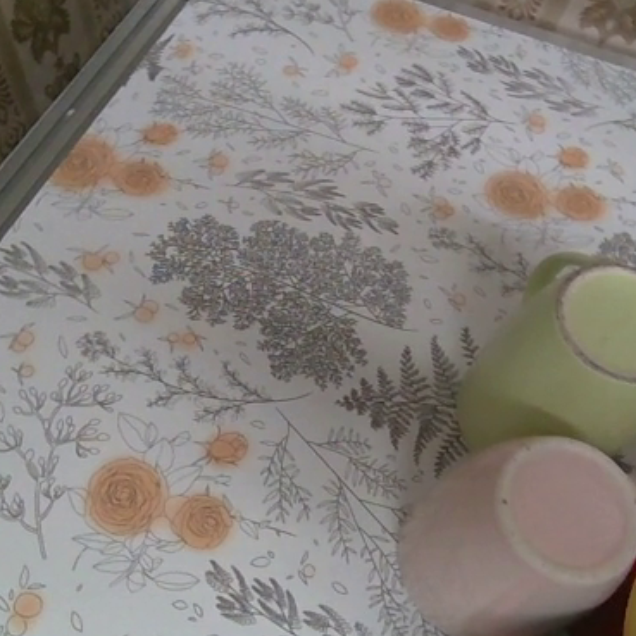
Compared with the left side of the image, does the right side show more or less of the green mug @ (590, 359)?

more

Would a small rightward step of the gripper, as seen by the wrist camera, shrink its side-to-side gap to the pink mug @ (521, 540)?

yes

